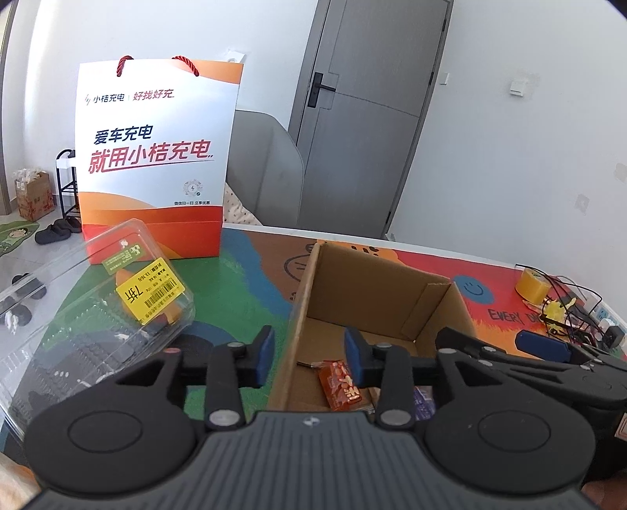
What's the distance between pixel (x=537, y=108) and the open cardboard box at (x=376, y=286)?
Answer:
approximately 118.6 centimeters
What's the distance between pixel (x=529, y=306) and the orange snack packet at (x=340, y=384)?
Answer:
approximately 50.0 centimeters
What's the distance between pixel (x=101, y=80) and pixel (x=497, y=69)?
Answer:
approximately 159.3 centimeters
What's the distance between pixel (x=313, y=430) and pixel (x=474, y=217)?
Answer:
approximately 145.0 centimeters
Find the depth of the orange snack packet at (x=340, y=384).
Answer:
approximately 23.6 centimeters
